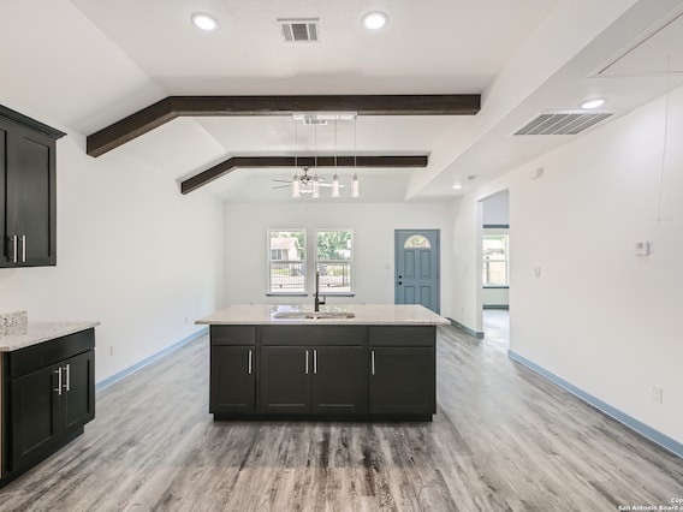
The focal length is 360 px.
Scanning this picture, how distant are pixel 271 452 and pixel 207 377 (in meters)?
2.01

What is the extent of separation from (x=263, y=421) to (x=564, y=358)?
3315 mm

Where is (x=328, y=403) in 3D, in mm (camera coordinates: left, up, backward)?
(113, -1298, -3160)

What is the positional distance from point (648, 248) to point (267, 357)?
3292 mm

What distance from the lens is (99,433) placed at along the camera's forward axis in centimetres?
297

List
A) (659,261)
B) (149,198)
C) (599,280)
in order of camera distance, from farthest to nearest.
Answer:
(149,198) > (599,280) > (659,261)

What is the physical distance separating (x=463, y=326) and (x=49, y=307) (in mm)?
6600

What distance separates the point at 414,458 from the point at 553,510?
875mm

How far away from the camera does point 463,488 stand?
229 centimetres

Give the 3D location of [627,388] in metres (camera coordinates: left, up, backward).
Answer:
(-2.48, -1.15, -3.15)

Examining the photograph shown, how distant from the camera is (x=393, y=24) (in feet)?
8.21

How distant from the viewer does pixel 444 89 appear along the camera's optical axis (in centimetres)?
348

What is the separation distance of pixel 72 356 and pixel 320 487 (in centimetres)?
209

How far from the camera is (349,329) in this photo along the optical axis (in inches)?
124

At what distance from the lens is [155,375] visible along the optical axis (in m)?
4.44

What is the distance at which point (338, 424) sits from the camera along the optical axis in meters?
3.14

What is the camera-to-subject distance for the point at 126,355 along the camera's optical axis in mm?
4443

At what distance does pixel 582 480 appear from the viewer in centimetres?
238

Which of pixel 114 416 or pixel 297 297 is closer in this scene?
pixel 114 416

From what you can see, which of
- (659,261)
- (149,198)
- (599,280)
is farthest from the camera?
(149,198)

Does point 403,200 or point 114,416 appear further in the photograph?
point 403,200

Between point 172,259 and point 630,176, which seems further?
point 172,259

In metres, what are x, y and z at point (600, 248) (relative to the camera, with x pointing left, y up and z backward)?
(-2.49, 0.07, -3.49)
